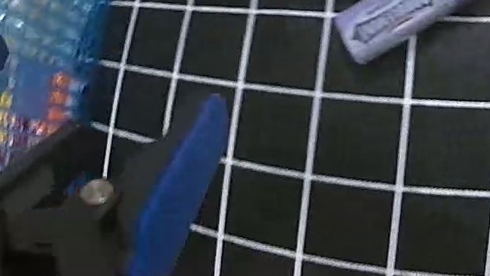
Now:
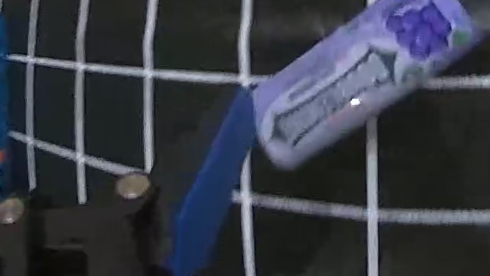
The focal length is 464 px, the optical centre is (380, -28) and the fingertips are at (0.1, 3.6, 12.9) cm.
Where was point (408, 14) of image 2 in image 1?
out of view
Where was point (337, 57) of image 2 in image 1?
out of view
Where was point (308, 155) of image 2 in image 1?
[372, 54]
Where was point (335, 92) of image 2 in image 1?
[396, 11]
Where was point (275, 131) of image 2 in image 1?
[354, 34]
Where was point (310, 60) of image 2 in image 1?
out of view
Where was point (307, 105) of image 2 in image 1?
[377, 18]
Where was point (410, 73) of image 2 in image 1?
[442, 1]
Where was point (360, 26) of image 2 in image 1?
out of view
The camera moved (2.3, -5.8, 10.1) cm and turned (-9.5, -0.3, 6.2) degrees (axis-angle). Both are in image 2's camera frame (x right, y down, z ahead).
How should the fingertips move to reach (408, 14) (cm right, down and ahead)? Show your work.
Match in image 1: out of view, so can't triangulate
Depth by eye ~ 13.8 cm
Right of the camera = (x - centre x) * depth / focal length = (408 - 380) * 13.8 / 464 = 0.8 cm
Down from the camera = (y - centre y) * depth / focal length = (14 - (-28)) * 13.8 / 464 = 1.2 cm
Offset = (right, down, depth) - fingertips = (0.8, 1.2, 13.8) - (0.1, 3.6, 12.9) = (0.7, -2.4, 0.9) cm
Is that point where the fingertips would close? no
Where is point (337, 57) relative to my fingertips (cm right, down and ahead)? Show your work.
Match in image 1: out of view, so can't triangulate
Depth by eye ~ 14.1 cm
Right of the camera = (x - centre x) * depth / focal length = (337 - 380) * 14.1 / 464 = -1.3 cm
Down from the camera = (y - centre y) * depth / focal length = (57 - (-28)) * 14.1 / 464 = 2.6 cm
Offset = (right, down, depth) - fingertips = (-1.3, 2.6, 14.1) - (0.1, 3.6, 12.9) = (-1.4, -1.0, 1.2) cm
Is that point where the fingertips would close? maybe
